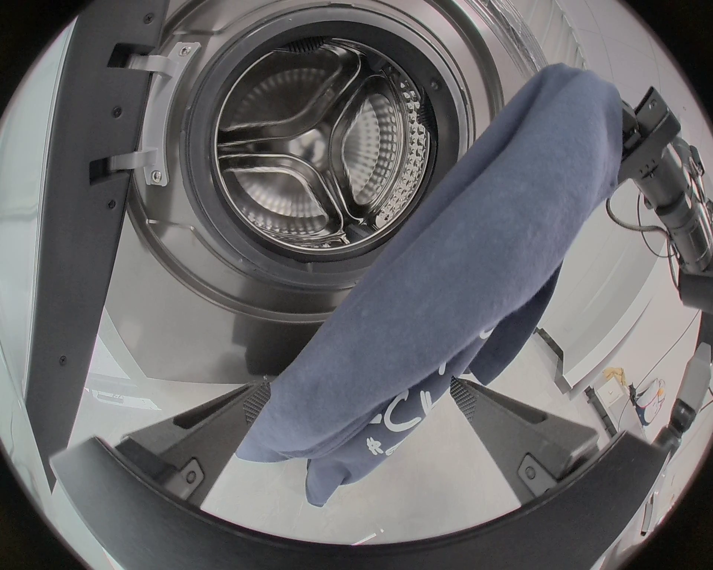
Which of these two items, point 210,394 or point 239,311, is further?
point 210,394

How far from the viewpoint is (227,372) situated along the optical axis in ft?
1.083

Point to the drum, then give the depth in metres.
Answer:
[311, 147], 0.386 metres

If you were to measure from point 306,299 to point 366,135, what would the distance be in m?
0.436

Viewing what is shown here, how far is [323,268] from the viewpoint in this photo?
0.957 ft

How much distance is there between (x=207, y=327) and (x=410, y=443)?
1.807 feet

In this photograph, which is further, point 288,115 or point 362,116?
point 362,116

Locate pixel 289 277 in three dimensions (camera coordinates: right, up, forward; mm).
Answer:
(-88, 11, 253)

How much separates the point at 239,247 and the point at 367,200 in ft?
1.364

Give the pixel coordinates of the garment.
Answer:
(460, 281)

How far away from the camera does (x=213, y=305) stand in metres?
0.227

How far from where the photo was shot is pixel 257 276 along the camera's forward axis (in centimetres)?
23.2

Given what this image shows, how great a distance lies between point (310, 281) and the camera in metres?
0.268

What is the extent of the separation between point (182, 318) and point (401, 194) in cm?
53.4

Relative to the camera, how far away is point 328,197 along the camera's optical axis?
48.8cm

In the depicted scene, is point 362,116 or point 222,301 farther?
point 362,116

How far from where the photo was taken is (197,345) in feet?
0.851

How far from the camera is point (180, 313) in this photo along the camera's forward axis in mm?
211

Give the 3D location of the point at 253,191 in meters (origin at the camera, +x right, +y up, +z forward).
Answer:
(-0.247, 0.229, 0.406)
